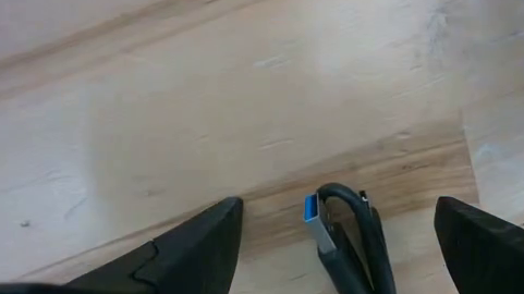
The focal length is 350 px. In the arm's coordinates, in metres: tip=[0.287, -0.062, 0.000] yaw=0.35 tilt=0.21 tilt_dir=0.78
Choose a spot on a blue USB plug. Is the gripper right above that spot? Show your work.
Blue USB plug: pixel (340, 247)
Spot straight below the gripper: (340, 211)
Gap right in the image ≈ -0.004 m
Gap up in the image ≈ -0.005 m
Image right, in the arm's axes = (cos(yaw), sin(yaw)) = (cos(0.35), sin(0.35)) = (0.939, 0.343)
Image up, in the arm's axes = (-sin(yaw), cos(yaw)) = (-0.343, 0.939)
Move = gap right * image right + gap up * image up = -0.004 * (0.939, 0.343) + (-0.005) * (-0.343, 0.939) = (-0.002, -0.006) m
Goal = tip + move = (0.287, -0.062) + (-0.002, -0.006) = (0.285, -0.068) m
Length of the move = sqrt((-0.002)^2 + (-0.006)^2) = 0.006 m
Lined up (within 0.02 m)? 0.006 < 0.02, so yes
